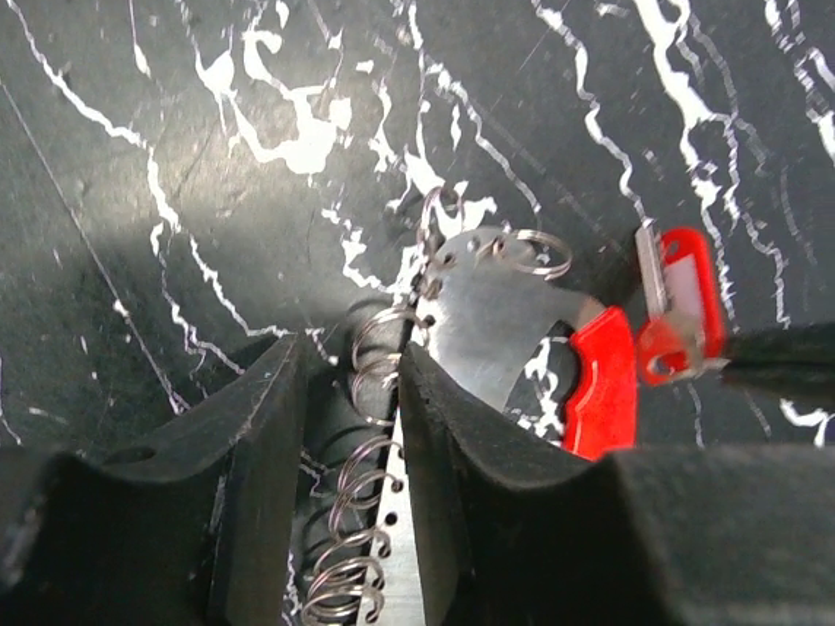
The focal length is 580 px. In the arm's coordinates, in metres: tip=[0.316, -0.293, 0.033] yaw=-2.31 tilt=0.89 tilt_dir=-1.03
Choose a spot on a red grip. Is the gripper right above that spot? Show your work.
Red grip: at (603, 403)
Going straight down, the gripper lands at: (334, 344)
Offset right in the image ≈ 0.090 m
Offset up in the image ≈ -0.023 m
Image right, in the arm's axes = (cos(yaw), sin(yaw)) = (cos(-2.31), sin(-2.31)) = (-0.674, -0.739)
Image up, in the arm's axes = (-sin(yaw), cos(yaw)) = (0.739, -0.674)
Move = offset right × image right + offset up × image up = 0.090 × (-0.674, -0.739) + (-0.023) × (0.739, -0.674) = (-0.078, -0.051) m
Target = tip + move = (0.316, -0.293) + (-0.078, -0.051) = (0.238, -0.344) m
Distance to move = √((-0.078)² + (-0.051)²) = 0.093 m
Lined up (within 0.02 m)? 0.093 ≥ 0.02, so no
